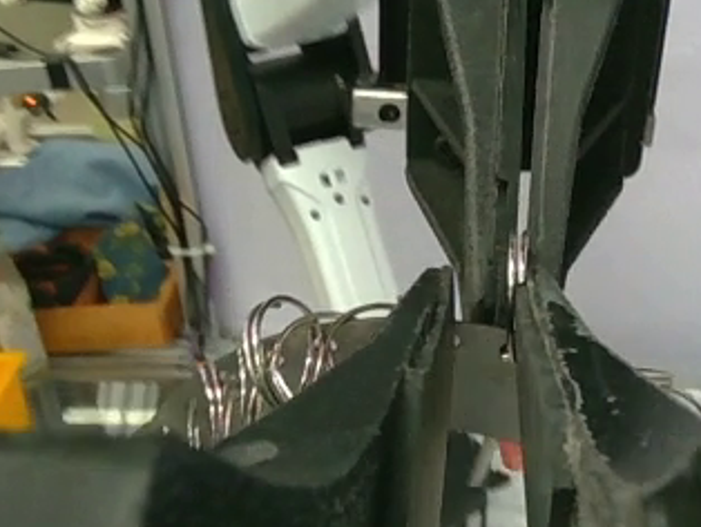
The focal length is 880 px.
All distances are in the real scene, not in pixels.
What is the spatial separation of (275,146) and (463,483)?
25.4cm

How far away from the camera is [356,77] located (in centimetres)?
54.5

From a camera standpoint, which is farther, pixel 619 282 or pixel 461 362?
pixel 619 282

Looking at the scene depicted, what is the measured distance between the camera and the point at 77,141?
1153mm

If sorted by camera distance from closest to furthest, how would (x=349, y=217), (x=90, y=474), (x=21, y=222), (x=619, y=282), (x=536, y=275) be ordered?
(x=90, y=474) < (x=536, y=275) < (x=349, y=217) < (x=619, y=282) < (x=21, y=222)

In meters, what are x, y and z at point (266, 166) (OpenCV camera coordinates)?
(-0.051, -0.061, 0.555)

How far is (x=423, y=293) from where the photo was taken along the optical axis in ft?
0.42

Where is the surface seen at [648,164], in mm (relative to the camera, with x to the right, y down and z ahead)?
(274, -90, 773)

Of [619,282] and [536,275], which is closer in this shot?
[536,275]

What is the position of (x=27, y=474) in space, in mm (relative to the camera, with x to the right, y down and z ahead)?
(-12, 8, 37)

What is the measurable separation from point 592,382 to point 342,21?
1.422 feet

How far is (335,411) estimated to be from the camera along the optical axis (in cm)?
8.8

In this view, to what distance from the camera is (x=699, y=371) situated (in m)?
0.87

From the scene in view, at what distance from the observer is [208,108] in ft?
2.71

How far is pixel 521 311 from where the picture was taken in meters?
0.13

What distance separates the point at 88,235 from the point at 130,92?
0.27 meters

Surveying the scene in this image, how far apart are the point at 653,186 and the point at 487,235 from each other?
2.227 ft

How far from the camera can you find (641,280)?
2.740 feet

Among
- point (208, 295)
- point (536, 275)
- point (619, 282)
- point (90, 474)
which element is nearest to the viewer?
point (90, 474)

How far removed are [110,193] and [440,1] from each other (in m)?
0.96

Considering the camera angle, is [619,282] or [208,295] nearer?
[619,282]

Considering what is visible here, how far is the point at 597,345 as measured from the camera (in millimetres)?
105

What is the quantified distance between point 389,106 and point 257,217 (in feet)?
2.16
